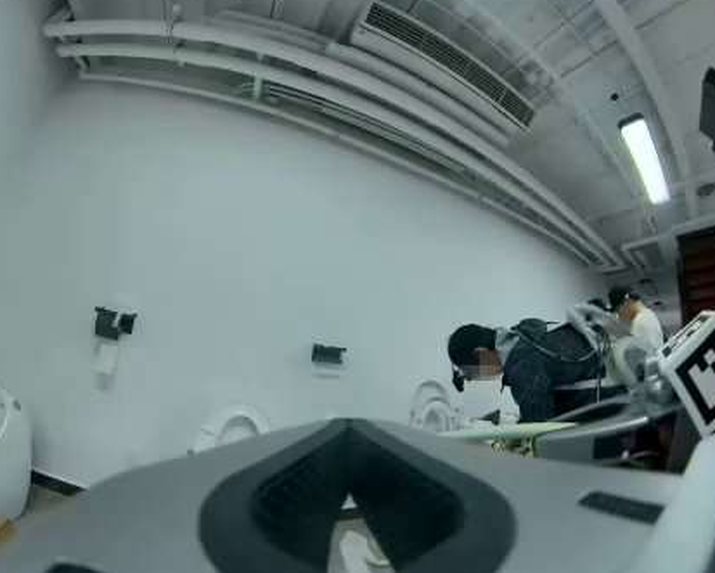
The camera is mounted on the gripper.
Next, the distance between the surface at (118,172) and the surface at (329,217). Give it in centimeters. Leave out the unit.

132.7

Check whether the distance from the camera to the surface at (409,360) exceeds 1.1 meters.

yes

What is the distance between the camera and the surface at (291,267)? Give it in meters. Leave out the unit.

1.482

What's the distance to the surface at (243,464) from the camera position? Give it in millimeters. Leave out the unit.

67

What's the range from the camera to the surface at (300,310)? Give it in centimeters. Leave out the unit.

146.1

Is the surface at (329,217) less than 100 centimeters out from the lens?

no

